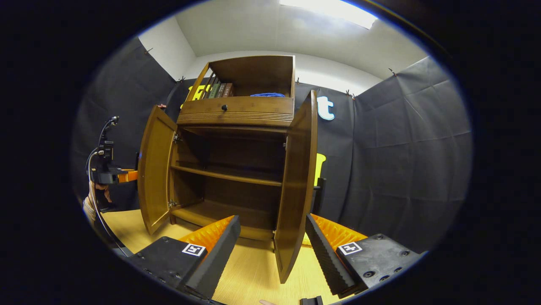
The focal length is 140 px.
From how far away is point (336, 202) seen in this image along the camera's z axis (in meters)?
1.057

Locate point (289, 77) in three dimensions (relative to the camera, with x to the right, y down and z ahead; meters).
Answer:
(0.131, -0.648, 0.838)

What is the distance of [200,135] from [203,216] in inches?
20.93

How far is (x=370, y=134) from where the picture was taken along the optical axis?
88.3 cm

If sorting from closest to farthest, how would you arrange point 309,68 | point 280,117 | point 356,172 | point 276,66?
1. point 280,117
2. point 276,66
3. point 356,172
4. point 309,68

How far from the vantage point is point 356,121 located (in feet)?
3.581

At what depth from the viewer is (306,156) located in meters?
0.230

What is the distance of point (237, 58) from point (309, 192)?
3.168 feet

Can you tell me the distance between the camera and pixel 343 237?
8.0 centimetres

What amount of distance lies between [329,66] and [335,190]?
1.943m

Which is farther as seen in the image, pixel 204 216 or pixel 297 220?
pixel 204 216

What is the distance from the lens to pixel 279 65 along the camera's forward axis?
0.721m

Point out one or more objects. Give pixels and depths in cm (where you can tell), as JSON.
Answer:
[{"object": "wooden floor", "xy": [253, 275]}, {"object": "brown wooden shoe cabinet", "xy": [236, 112], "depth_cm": 53.2}, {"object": "bare shelf", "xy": [228, 175]}]

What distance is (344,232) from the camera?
0.086 metres

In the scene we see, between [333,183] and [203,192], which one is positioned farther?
[333,183]

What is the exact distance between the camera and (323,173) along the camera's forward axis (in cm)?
108.9

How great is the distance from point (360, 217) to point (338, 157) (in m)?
0.612

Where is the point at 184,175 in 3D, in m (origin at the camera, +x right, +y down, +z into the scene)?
(-0.493, 0.128, 0.651)
